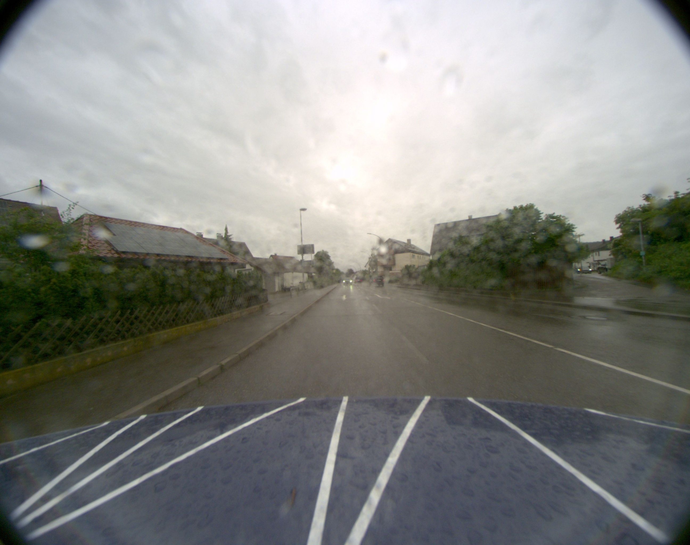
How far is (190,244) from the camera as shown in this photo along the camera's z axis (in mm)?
14362

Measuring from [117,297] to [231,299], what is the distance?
373 centimetres

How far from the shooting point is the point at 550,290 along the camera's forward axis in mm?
14332

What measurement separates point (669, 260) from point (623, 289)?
12.4 feet

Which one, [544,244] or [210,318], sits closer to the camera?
[210,318]

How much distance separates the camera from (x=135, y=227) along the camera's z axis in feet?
44.7

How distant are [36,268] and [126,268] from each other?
5170 mm

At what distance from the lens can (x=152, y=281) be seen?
5.59 m

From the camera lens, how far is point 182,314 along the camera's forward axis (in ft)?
20.1

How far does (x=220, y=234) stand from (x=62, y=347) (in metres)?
45.5

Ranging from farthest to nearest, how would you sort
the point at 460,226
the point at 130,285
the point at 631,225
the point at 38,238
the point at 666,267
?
the point at 460,226 > the point at 631,225 > the point at 666,267 > the point at 38,238 > the point at 130,285

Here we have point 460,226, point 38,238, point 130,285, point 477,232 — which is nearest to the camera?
point 130,285

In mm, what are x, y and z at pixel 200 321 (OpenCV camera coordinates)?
(-4072, 1289, 6763)

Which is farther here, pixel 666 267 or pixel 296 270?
pixel 296 270

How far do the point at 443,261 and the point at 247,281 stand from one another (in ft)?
61.4

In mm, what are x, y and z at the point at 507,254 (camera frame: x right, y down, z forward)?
(10359, -1357, 15604)

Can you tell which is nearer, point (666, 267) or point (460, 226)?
point (666, 267)

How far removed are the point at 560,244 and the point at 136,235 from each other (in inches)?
906

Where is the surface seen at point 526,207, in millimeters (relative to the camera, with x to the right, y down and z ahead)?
(11170, -4156, 14992)

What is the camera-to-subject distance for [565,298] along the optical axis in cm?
1218

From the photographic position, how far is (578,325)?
23.9 feet

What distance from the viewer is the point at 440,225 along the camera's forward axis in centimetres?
3623

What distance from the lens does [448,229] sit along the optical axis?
34.8m
